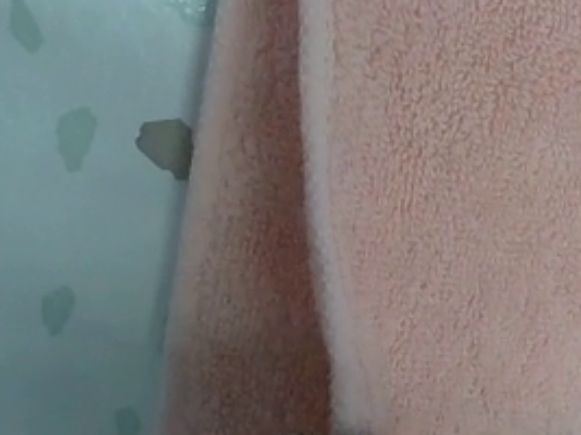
Is the distance from the camera to the spot at pixel x=314, y=370 smaller than the distance from the camera to the spot at pixel x=7, y=162?
A) No
B) Yes
Answer:
A) No
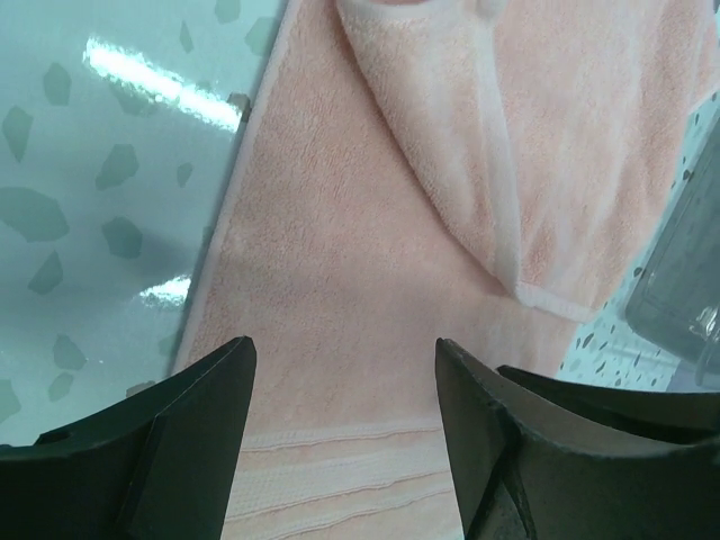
Is the distance from the camera to the spot at pixel x=251, y=295 smaller than the distance from the camera to the spot at pixel x=552, y=106?
A) No
B) Yes
Answer:
B) Yes
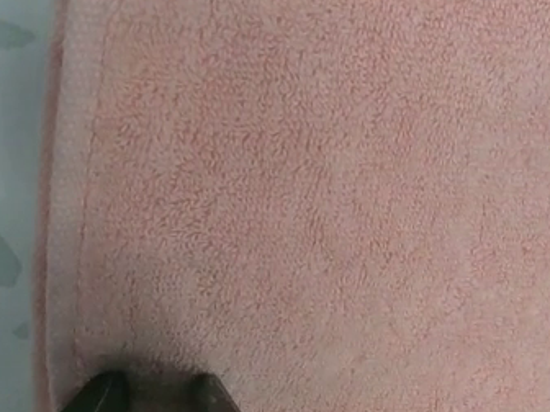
Is the distance from the camera to the spot at pixel x=452, y=157 smaller than the distance from the camera to the spot at pixel x=195, y=123?
A) Yes
B) No
Answer:
B) No
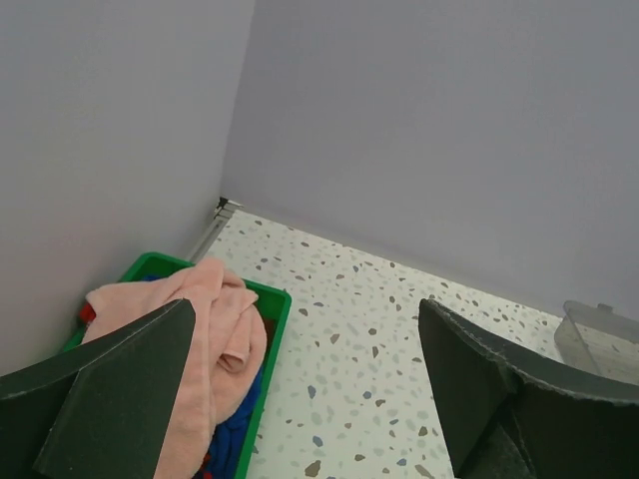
Is the distance from the camera to the spot at pixel x=499, y=113 smaller than the distance from the camera to the spot at pixel x=417, y=276?
A) No
B) Yes
Answer:
B) Yes
